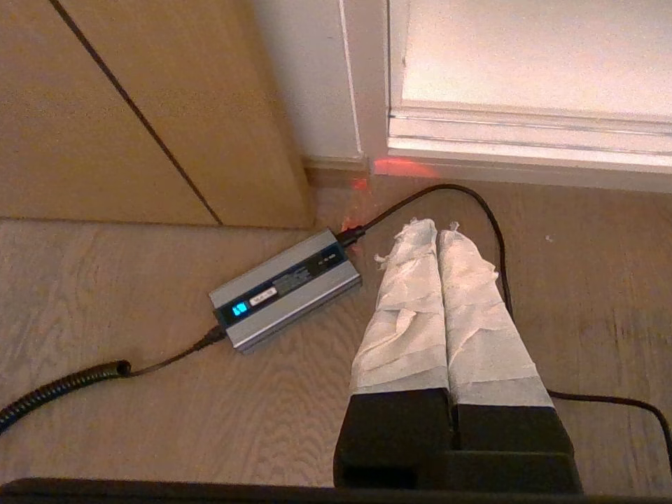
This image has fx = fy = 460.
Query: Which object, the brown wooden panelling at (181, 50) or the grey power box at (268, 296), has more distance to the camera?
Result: The grey power box.
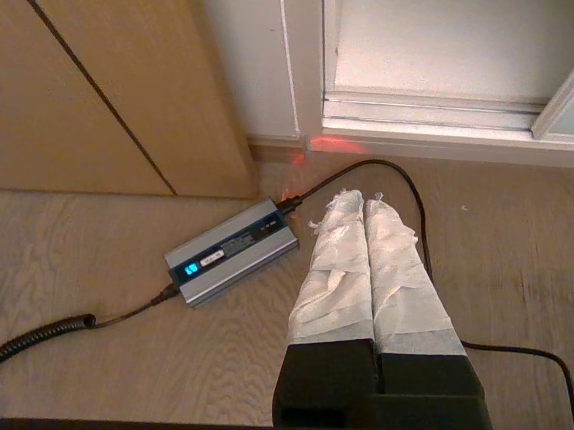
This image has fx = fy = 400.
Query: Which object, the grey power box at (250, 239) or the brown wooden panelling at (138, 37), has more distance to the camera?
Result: The grey power box.
